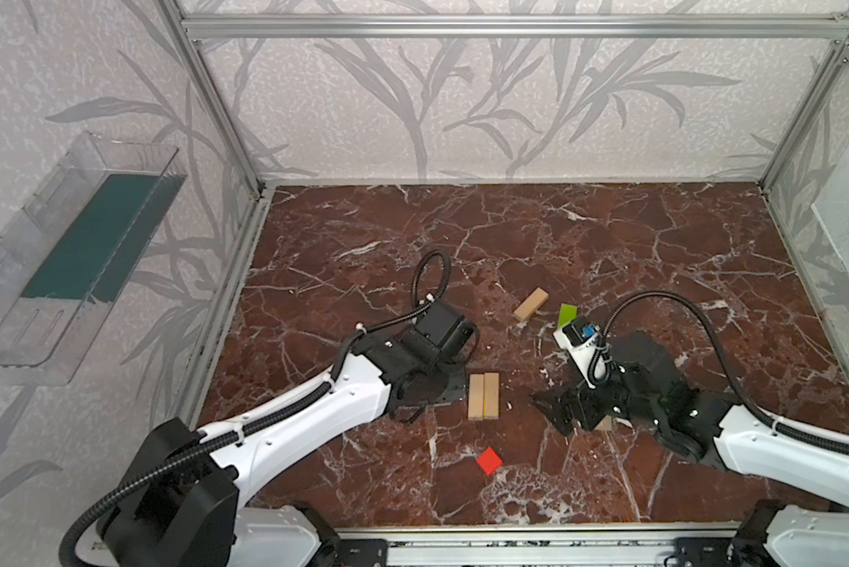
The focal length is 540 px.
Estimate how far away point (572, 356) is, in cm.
74.9
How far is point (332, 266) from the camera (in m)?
1.099
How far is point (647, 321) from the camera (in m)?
1.013
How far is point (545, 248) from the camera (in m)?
1.129
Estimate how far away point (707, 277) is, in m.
1.080
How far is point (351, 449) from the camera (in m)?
0.866
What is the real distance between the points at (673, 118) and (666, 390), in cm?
70.3
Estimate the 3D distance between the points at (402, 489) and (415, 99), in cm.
72.9
